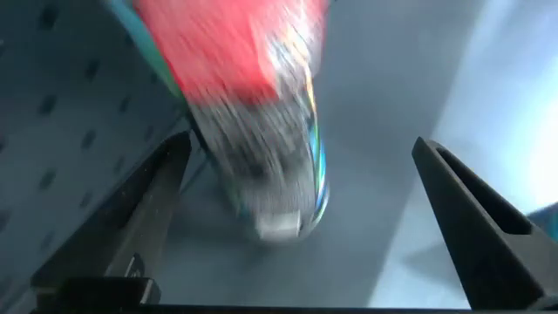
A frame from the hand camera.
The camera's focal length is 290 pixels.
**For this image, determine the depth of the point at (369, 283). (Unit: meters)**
0.179

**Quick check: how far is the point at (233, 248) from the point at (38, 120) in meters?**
0.128

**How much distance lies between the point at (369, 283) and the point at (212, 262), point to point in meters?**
0.102

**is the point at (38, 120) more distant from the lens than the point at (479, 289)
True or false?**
true

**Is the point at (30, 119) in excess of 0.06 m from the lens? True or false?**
true

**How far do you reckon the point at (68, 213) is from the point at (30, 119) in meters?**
0.051

